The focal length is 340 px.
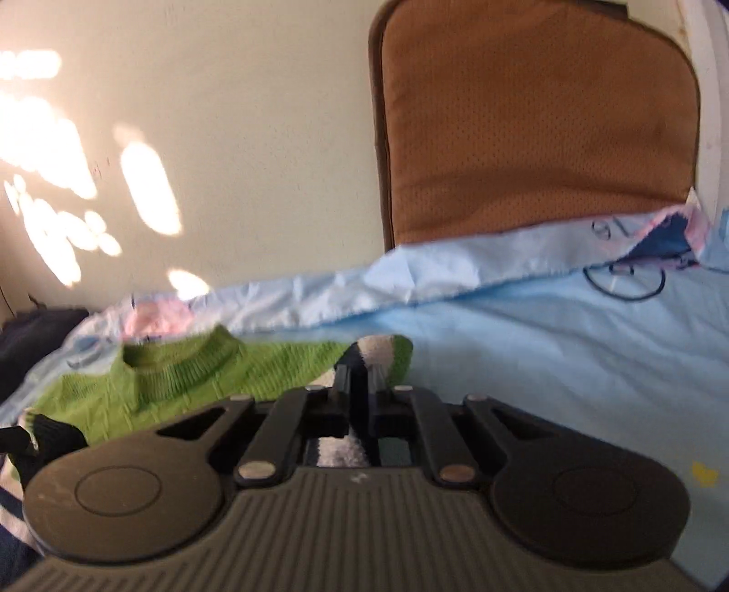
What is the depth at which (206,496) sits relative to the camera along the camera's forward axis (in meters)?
0.047

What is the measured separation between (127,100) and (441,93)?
338 mm

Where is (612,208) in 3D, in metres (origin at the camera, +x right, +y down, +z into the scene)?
(0.259, -0.085, 0.261)

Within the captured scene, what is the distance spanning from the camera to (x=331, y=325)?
283mm

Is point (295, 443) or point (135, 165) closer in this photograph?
point (295, 443)

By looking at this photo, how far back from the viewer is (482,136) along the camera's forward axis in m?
0.252

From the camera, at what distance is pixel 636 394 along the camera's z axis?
13.3 centimetres

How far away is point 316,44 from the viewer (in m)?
0.243

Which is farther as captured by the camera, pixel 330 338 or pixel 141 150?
pixel 141 150

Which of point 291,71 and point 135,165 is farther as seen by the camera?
point 135,165

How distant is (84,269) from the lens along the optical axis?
40.9 cm

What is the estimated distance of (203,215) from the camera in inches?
13.63

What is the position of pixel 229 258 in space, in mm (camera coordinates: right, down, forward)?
(-147, -40, 374)

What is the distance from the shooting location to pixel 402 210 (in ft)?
0.985

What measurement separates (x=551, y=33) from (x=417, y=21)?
0.121 meters

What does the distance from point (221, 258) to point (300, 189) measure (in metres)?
0.132

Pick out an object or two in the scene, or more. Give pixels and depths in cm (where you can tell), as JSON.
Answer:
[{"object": "sweater", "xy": [382, 348]}, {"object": "light blue cartoon sheet", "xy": [569, 345], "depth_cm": 17.7}, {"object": "brown cushion", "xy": [523, 127], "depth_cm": 24.1}]

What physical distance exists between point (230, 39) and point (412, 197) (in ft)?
0.788
